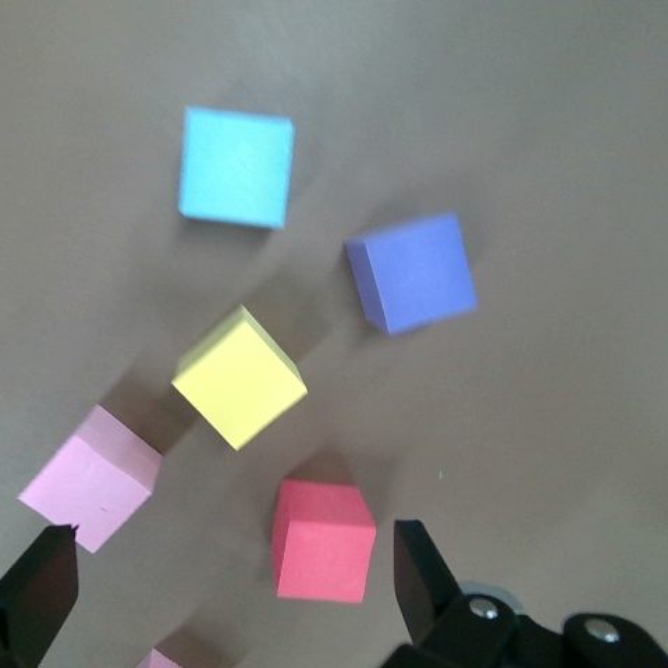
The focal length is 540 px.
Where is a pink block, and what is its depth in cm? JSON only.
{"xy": [99, 476], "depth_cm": 34.2}
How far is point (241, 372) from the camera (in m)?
0.331
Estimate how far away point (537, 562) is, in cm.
45.4
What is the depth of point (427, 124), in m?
0.369
